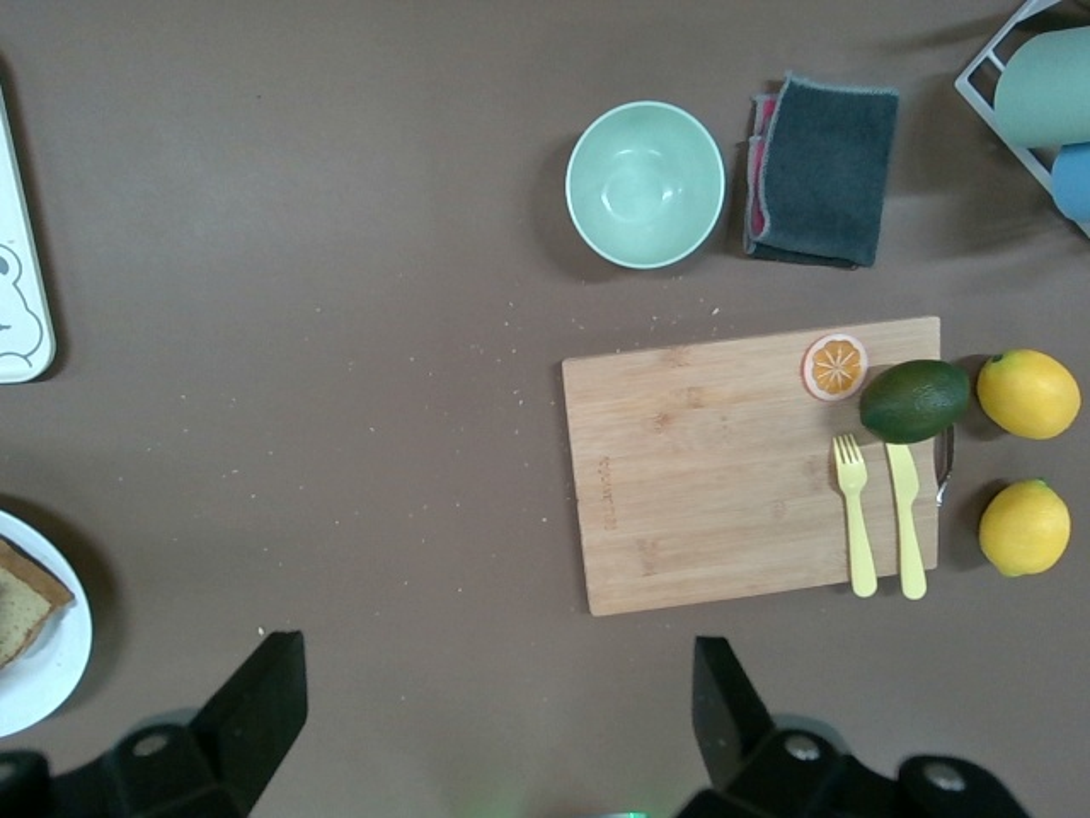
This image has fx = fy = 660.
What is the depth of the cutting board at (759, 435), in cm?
61.3
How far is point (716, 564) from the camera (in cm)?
60.3
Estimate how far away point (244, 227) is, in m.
0.54
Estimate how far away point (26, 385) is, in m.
0.56
